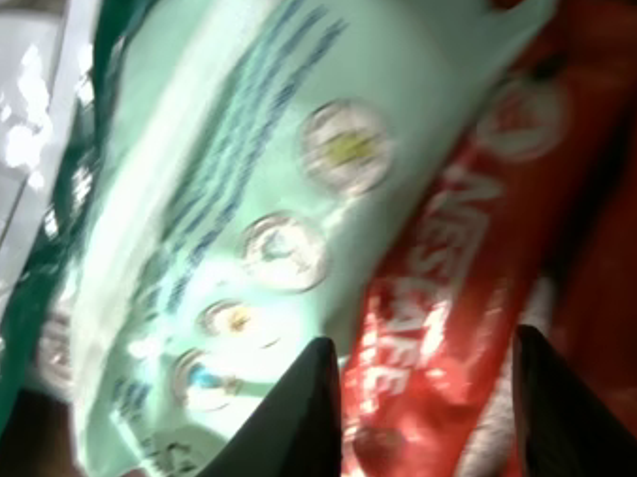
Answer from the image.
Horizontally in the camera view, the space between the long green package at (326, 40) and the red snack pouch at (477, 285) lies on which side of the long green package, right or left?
Right.
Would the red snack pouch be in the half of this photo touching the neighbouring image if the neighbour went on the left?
No.
